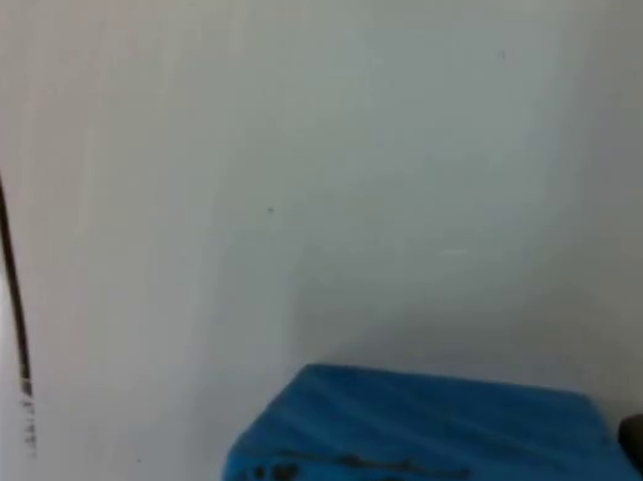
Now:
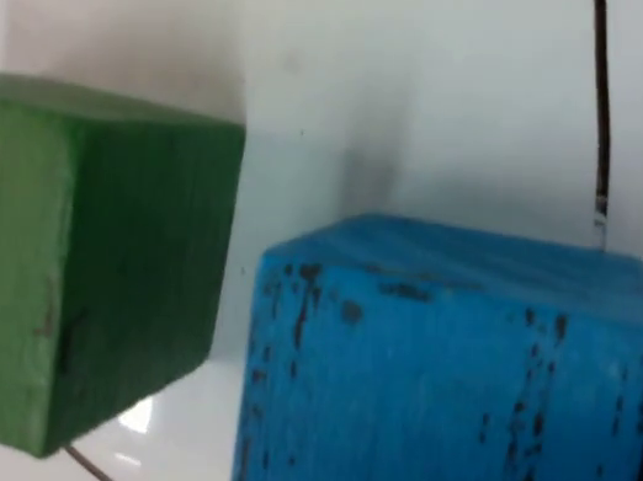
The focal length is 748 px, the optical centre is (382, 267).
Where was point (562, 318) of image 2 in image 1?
moved
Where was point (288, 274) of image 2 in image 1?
moved
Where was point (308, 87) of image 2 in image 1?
out of view
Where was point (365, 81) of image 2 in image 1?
out of view
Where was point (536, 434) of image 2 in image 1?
out of view
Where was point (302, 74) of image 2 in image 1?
out of view
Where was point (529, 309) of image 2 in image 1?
moved
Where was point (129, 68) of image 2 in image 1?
out of view
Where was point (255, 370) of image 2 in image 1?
out of view
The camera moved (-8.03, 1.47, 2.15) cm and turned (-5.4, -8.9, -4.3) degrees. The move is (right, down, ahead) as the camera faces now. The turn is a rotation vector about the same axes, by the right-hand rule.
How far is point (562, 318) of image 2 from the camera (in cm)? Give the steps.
Same point in image 1: it moved, so can't triangulate
Depth by eye: about 9.0 cm
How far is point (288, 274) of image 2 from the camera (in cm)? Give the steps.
Same point in image 1: it moved, so can't triangulate
Depth by eye: about 9.7 cm
